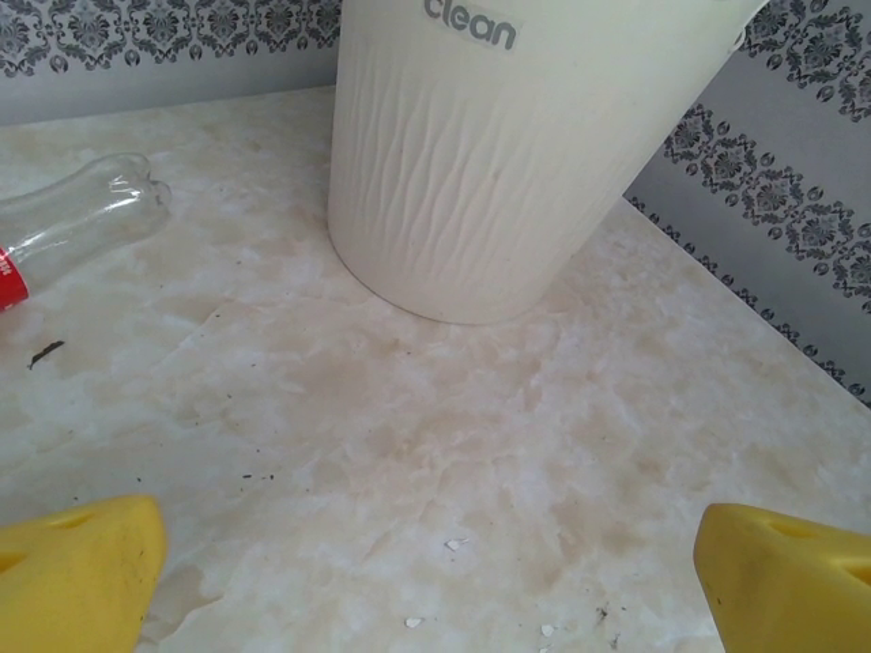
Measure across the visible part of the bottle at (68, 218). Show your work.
True size ≈ 5.3 cm
Endpoints: (51, 185), (89, 258)
Size in the image = √((89 - 51)² + (258 - 185)²) = 82 px
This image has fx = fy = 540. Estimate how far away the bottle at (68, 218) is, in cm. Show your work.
Distance = focal length × true size / size in the image = 540 × 5.3 / 82 = 34.9 cm
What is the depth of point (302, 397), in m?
0.367
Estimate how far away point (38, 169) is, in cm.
43.0
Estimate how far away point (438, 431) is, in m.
0.378
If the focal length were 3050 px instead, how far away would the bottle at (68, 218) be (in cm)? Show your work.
Distance = focal length × true size / size in the image = 3050 × 5.3 / 82 = 197.1 cm
